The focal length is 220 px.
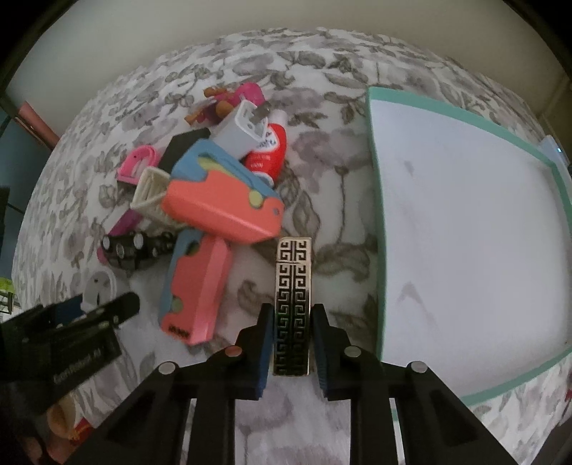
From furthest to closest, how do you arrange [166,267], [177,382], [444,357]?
[166,267], [444,357], [177,382]

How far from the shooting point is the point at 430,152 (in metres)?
0.14

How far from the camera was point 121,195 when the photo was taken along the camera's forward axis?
174mm

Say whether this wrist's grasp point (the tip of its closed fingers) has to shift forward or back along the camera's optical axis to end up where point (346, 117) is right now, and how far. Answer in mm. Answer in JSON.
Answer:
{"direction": "forward", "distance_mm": 34}

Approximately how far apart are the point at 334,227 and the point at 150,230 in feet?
0.48

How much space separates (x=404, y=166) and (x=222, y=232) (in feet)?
0.45

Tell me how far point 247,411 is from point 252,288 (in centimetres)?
8.3

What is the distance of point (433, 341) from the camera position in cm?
10.9

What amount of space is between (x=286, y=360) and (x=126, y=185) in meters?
0.22

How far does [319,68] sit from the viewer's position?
0.615 feet

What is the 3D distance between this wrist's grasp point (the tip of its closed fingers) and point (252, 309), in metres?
0.02

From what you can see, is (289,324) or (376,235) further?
(376,235)

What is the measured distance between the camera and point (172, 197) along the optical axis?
9.1 cm

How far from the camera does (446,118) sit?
0.14m

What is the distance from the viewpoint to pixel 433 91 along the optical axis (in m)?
0.16

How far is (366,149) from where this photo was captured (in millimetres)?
152

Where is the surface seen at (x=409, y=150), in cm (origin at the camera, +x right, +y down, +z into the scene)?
(9.5, -8.2, 14.4)

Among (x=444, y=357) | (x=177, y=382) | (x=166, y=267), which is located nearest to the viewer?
(x=177, y=382)

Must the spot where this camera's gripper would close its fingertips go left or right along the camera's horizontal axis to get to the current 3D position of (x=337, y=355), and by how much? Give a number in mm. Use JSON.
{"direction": "right", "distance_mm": 17}

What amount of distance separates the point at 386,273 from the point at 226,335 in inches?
3.98

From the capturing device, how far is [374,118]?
0.508ft

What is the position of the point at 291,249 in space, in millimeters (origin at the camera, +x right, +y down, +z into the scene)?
(1, -2, 121)

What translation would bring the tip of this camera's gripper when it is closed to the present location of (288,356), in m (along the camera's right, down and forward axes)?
(-0.002, 0.018, -0.023)

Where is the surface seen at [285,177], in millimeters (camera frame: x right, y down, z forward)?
(-4, -54, 153)

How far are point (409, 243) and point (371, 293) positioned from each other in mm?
41

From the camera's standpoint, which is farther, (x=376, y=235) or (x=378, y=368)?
(x=376, y=235)

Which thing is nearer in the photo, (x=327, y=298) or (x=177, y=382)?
(x=177, y=382)
